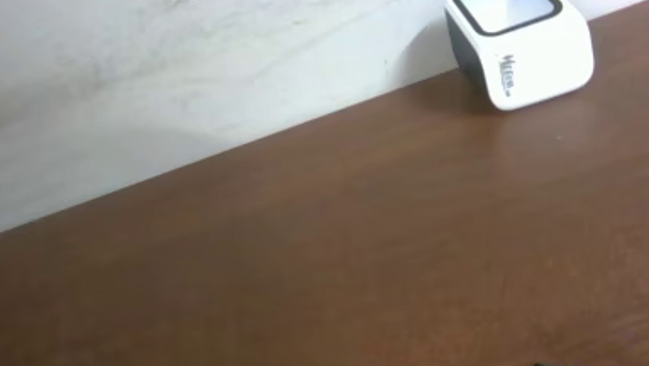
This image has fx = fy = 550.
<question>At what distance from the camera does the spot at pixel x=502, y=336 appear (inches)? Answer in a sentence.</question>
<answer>The spot at pixel x=502, y=336 lies at roughly 11.9 inches from the camera.</answer>
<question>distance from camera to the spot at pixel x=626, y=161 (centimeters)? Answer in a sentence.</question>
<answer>From the viewpoint of this photo, the spot at pixel x=626, y=161 is 40.5 centimeters away.</answer>
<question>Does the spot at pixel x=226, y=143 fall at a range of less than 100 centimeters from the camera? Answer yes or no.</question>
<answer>Yes</answer>
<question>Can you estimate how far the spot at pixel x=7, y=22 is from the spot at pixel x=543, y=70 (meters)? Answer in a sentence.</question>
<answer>The distance separating the spot at pixel x=543, y=70 and the spot at pixel x=7, y=22 is roughly 0.518 meters.</answer>
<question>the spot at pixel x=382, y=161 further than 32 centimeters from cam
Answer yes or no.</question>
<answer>Yes</answer>
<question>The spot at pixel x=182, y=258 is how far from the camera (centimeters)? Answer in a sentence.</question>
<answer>Looking through the camera, the spot at pixel x=182, y=258 is about 45.7 centimeters away.</answer>
